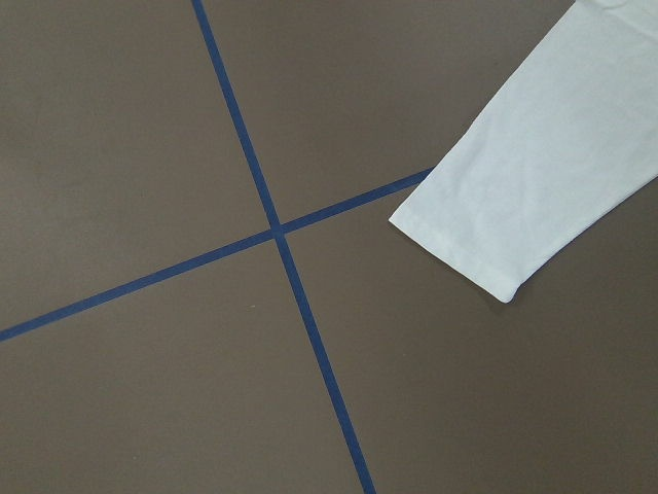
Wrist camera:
Quick sanity check: the point at <339, 55> more than 70 cm out from the camera?
A: No
B: Yes
A
i need the depth for the point at <109, 85>
A: 79.4 cm
B: 31.2 cm
C: 126.7 cm
D: 49.8 cm
D
The point at <95, 100> is how far from the camera?
A: 83.1 cm
B: 49.6 cm
B
What's the depth of the point at <319, 89> in this frame?
A: 47.8 cm
B: 23.0 cm
A
I need to know if the point at <235, 475> is closer than 100 cm to the camera.
A: Yes
B: No
A
Find out if the point at <582, 357> is farther than 80 cm from the camera
A: Yes
B: No
B
The point at <109, 85> from the point at <235, 475>, distance?
A: 40.6 cm
B: 188.5 cm
C: 87.5 cm
D: 406.2 cm
A
The point at <339, 55> is how far from the point at <95, 100>?
A: 25.8 cm
B: 181.5 cm
C: 94.7 cm
D: 49.4 cm
A
